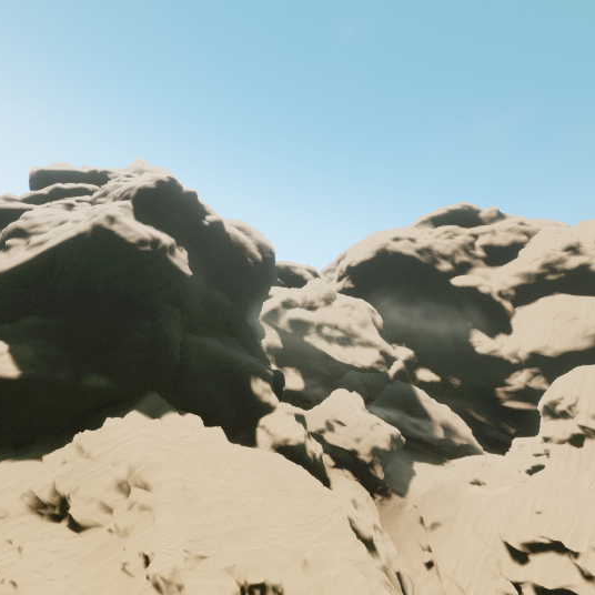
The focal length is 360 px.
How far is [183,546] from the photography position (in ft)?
64.1

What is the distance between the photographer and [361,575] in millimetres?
26450

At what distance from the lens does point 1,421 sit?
28.2 metres

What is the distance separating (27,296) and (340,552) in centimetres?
3878

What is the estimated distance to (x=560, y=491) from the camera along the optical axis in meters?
46.0

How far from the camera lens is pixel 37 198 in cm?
4970

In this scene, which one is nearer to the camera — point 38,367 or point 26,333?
point 38,367

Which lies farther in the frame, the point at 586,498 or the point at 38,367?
the point at 586,498

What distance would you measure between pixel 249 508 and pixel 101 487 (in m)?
10.6

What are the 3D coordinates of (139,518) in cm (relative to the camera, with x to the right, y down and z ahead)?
(-948, 1306, 2143)

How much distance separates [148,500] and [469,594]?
35048 millimetres

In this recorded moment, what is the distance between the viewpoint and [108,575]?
707 inches

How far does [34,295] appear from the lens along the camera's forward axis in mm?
37716

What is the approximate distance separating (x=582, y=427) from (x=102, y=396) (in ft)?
200

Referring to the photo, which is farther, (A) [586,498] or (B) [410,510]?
(B) [410,510]

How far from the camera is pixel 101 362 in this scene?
124 feet

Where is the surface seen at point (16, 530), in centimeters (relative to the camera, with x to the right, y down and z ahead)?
(-1623, 1328, 2034)

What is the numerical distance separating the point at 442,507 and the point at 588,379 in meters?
28.6

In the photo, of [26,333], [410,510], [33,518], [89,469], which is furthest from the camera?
[410,510]

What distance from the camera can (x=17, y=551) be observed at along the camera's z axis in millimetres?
18591

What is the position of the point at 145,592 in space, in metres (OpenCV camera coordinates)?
(-7.04, 13.46, 16.82)

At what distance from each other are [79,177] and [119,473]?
56.8m

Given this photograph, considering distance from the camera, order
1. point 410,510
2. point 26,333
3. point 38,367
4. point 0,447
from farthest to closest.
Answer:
point 410,510 → point 26,333 → point 38,367 → point 0,447
